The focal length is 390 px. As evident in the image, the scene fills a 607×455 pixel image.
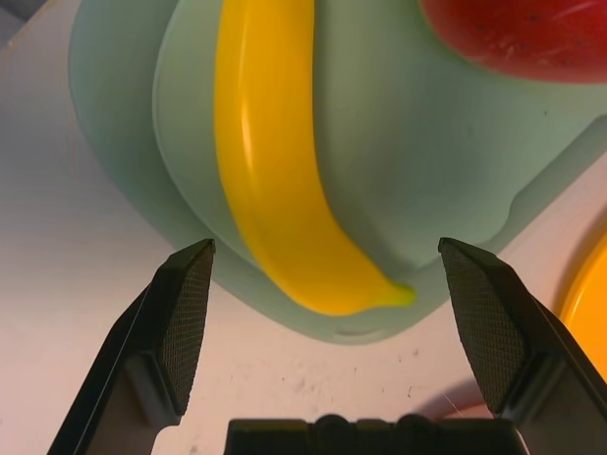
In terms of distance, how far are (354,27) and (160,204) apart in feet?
0.363

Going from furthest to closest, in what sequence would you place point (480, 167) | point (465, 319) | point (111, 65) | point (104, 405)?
point (480, 167)
point (111, 65)
point (465, 319)
point (104, 405)

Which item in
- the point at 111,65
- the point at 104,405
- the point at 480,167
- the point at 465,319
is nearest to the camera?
the point at 104,405

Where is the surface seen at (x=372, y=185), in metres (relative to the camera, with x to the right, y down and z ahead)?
(0.033, -0.020, 0.184)

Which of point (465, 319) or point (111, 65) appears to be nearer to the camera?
point (465, 319)

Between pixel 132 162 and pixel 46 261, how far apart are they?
0.189 ft

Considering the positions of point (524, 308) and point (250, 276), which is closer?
point (524, 308)

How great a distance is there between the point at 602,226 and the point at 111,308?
0.272m

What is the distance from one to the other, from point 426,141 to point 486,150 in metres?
0.034

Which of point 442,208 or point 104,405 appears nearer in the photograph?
point 104,405

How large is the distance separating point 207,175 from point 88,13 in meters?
0.073

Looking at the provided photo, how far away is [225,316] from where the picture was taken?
0.190 metres

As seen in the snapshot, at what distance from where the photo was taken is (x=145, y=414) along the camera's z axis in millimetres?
82

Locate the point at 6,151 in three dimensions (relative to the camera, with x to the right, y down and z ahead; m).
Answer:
(-0.116, -0.030, 0.147)

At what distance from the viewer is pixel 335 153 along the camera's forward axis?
175 millimetres

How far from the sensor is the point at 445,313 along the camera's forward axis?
221mm

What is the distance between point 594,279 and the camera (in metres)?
0.230

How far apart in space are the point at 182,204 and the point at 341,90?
0.085m

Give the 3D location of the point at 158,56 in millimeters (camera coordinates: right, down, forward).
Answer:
(-56, -66, 146)

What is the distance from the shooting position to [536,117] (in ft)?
0.631

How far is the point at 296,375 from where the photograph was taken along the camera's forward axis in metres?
0.211

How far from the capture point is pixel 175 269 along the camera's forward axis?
0.100 meters

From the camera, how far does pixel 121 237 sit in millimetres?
167
